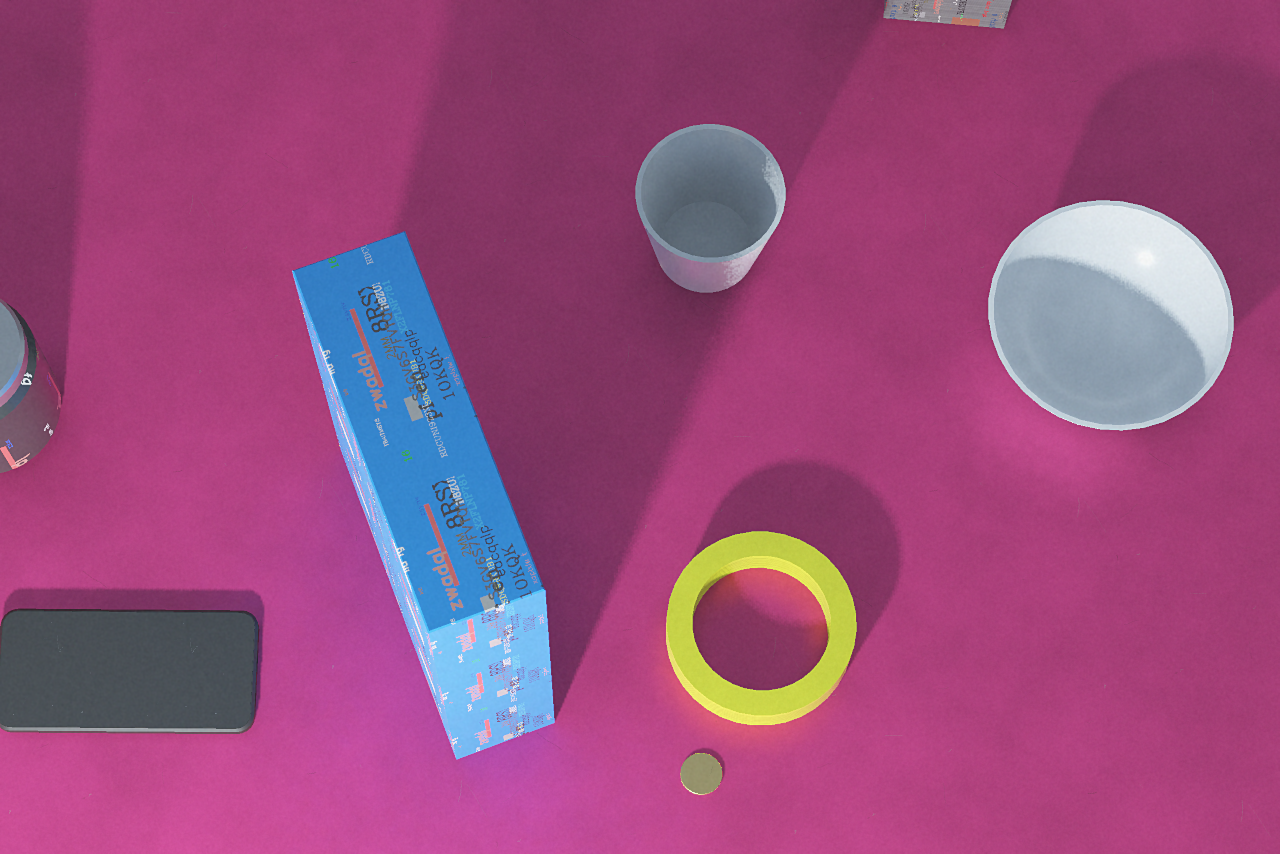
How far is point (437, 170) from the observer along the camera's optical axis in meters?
1.726

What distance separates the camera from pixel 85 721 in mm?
1612

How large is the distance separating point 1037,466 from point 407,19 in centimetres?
45.6

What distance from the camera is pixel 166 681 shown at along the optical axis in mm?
1620

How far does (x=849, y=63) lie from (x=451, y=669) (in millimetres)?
509

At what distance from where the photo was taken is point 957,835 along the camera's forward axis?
1.606 m

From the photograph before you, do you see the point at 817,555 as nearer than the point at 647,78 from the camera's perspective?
Yes

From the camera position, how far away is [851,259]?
171.2 cm

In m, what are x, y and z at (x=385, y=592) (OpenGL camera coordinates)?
(-0.141, -0.092, -1.646)

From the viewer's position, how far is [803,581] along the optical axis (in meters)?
1.646

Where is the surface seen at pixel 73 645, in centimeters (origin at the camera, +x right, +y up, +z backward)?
(-31.1, -12.0, -162.5)

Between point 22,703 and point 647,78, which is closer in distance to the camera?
point 22,703

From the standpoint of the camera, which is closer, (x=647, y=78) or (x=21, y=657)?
(x=21, y=657)

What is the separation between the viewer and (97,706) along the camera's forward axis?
161.5 cm

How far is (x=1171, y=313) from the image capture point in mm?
1694

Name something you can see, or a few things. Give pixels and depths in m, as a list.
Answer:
- cup [709,204]: 1.717 m
- box [431,493]: 1.375 m

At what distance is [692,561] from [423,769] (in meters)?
0.186

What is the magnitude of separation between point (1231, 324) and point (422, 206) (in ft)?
1.530
